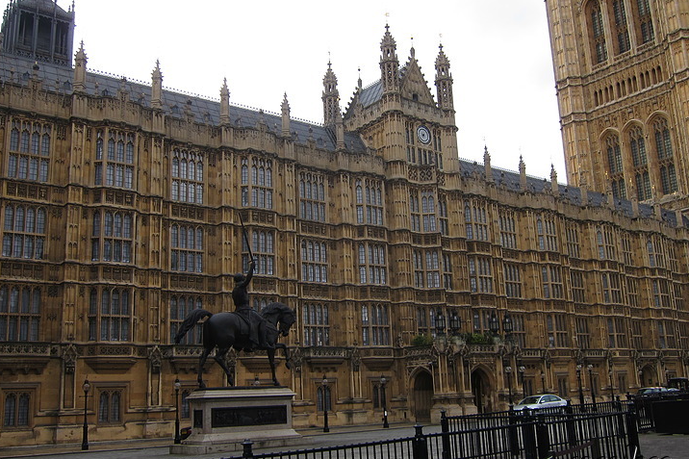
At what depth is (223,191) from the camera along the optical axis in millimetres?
43252

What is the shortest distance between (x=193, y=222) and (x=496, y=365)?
2259 cm

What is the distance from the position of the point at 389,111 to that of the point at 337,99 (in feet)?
21.0

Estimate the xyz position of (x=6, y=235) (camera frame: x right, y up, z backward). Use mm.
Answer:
(-16818, -286, -36143)

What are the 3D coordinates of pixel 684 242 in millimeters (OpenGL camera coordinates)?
(36760, -1456, -77250)

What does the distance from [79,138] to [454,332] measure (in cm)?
2403

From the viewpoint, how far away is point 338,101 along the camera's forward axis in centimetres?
5618

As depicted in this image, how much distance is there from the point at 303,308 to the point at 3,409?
59.1 ft

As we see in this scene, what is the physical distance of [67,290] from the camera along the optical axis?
36381 millimetres

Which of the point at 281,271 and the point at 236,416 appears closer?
the point at 236,416

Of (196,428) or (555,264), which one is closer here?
(196,428)

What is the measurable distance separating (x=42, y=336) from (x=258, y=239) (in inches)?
526

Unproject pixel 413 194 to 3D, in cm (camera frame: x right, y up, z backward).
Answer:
(498, 251, -5207)

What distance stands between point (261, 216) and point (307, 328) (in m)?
7.62

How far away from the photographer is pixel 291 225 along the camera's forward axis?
45.4 meters

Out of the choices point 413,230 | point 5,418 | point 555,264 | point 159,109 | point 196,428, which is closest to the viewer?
point 196,428

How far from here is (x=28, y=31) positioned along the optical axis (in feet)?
172

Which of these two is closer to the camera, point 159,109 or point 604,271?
point 159,109

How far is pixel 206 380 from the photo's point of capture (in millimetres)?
40633

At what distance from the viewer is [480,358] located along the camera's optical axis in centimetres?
4840

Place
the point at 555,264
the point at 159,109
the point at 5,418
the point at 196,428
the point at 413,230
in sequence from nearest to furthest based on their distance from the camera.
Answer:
the point at 196,428 < the point at 5,418 < the point at 159,109 < the point at 413,230 < the point at 555,264

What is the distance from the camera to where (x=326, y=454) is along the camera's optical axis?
23.5m

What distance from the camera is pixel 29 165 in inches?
1478
